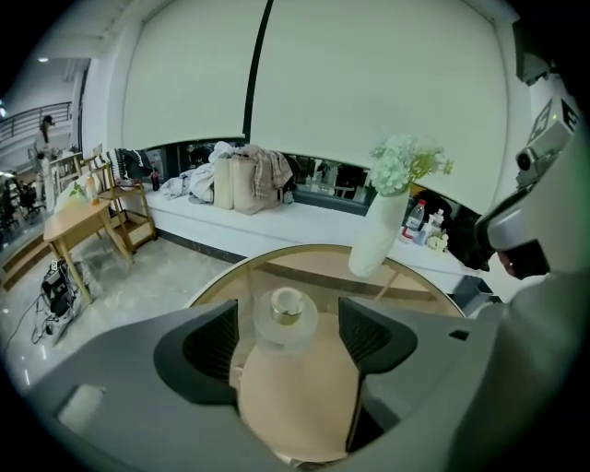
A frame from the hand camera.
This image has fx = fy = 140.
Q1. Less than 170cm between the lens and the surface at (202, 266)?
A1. Yes

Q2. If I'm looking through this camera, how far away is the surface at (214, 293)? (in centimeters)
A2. 22.6

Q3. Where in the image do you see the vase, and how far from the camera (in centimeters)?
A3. (378, 234), 23.3cm

